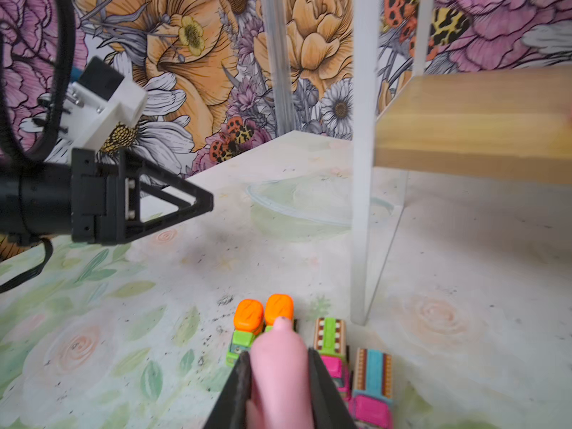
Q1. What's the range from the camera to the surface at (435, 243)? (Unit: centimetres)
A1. 29.8 centimetres

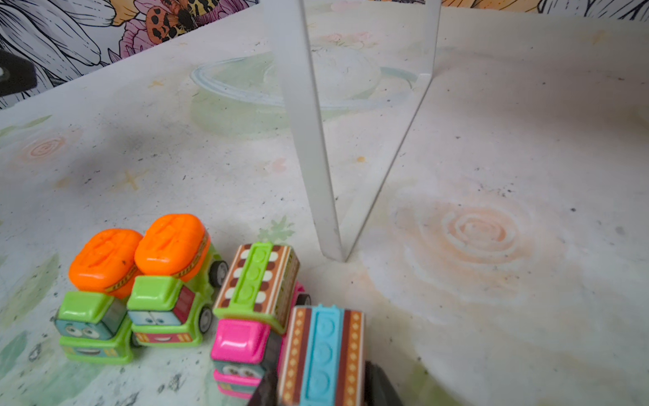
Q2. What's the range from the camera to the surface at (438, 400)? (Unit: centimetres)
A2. 9.8 centimetres

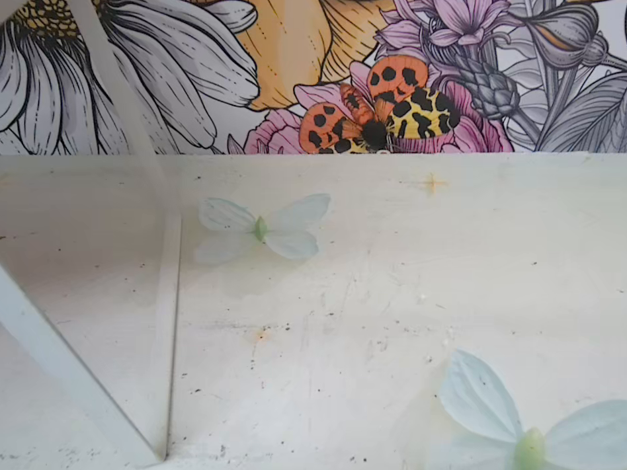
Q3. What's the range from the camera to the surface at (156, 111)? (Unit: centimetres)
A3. 47.6 centimetres

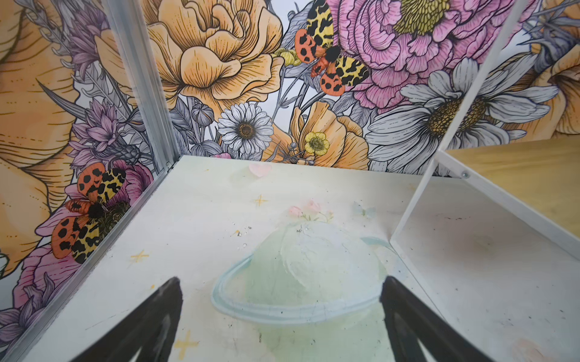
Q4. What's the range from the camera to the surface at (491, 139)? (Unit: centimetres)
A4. 44.8 centimetres

